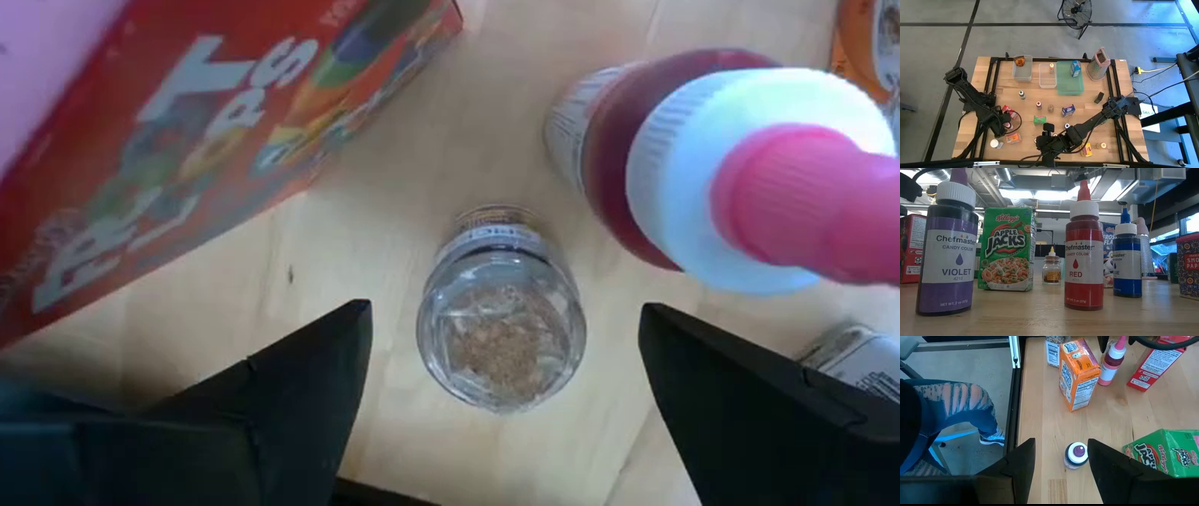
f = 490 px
- Gripper needs to go left or right to reach the pink-capped red bottle seen at (729, 172)?
- Right.
- Say how far the tool tip is from the red cereal box seen at (196, 126).
- 75 mm.
- Vertically, in the tool's frame, how far is it from the tool tip's line to the pink-capped red bottle seen at (729, 172)?
- Up 43 mm.
